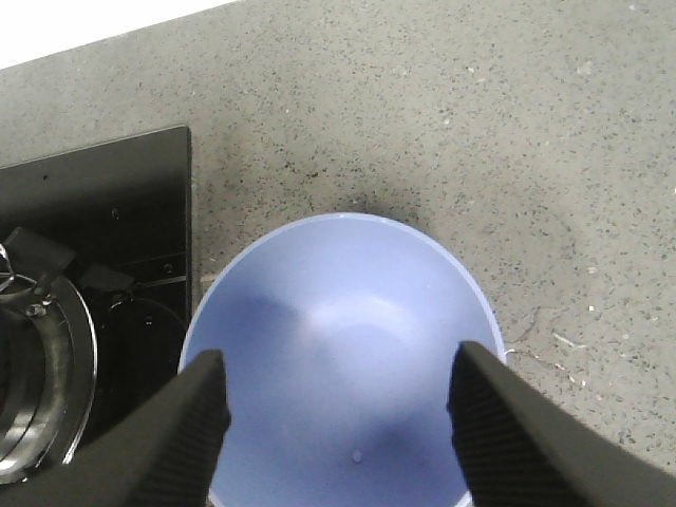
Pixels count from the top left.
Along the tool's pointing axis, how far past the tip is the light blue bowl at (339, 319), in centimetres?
17.0

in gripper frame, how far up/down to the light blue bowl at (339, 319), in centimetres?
7.8 down

